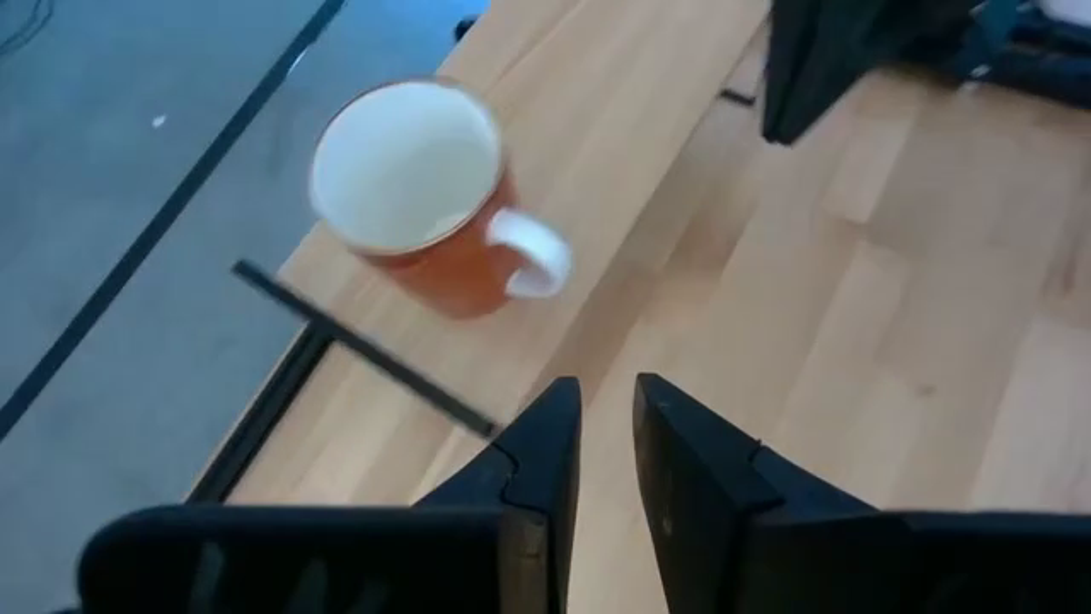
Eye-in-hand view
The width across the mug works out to 8 centimeters.
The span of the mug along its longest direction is 13 centimeters.
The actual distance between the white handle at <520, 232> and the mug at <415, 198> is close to 5 centimeters.
